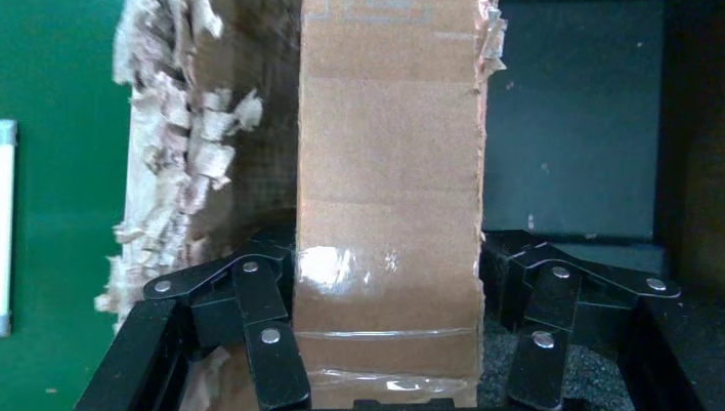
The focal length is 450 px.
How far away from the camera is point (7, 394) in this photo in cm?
38.3

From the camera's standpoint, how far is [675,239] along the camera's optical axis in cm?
34.9

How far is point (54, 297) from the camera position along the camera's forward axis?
0.363m

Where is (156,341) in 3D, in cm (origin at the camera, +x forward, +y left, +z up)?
(9.4, 4.4, -2.9)

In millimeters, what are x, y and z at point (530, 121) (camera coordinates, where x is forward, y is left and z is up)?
(346, -130, 65)

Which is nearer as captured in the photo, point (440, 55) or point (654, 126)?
point (440, 55)

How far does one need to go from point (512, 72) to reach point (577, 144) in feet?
0.243

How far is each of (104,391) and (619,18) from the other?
38.7cm

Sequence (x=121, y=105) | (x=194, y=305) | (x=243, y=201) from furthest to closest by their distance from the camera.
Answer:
(x=121, y=105) > (x=243, y=201) > (x=194, y=305)

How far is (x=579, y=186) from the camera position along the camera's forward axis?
0.346 metres

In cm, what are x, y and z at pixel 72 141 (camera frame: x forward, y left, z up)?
(34.1, 22.8, 5.0)

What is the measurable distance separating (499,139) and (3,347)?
455 mm

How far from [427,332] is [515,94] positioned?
0.267m

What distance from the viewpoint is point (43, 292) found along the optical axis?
364 mm

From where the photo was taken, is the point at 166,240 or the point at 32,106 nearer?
the point at 166,240

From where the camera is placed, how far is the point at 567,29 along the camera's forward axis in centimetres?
33.7

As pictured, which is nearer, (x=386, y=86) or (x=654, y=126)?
(x=386, y=86)

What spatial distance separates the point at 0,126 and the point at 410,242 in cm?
37.5

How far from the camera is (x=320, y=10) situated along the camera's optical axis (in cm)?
12.4

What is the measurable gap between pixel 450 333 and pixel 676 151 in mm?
306

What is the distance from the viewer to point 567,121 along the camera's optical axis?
0.344 metres

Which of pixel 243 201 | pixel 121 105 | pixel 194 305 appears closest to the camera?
pixel 194 305

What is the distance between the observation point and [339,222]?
127mm
